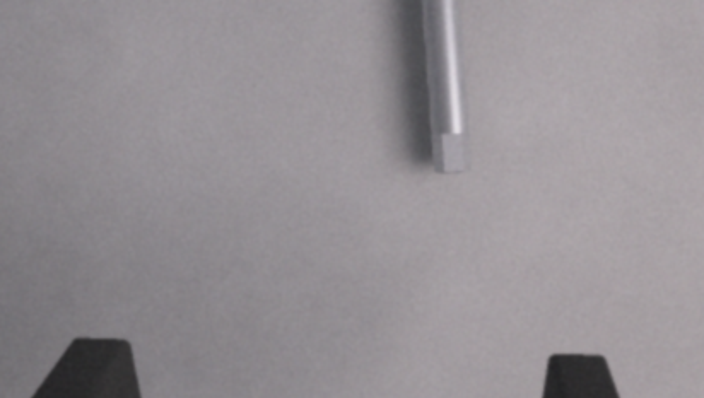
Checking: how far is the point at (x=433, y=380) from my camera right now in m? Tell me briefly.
About 0.183 meters from the camera.
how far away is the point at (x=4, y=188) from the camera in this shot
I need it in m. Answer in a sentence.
The camera is 0.186 meters from the point at (x=4, y=188).
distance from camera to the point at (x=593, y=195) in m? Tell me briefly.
Estimated at 0.174 meters.
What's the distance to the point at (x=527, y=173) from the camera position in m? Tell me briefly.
About 0.174 meters.
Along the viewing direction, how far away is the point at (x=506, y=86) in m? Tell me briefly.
Depth: 0.172 meters.
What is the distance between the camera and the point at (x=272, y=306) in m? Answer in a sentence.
It's about 0.184 meters away.
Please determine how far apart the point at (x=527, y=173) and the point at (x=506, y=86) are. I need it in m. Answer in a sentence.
My estimate is 0.024 meters.
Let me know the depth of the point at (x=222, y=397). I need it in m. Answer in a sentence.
The depth is 0.188 meters.
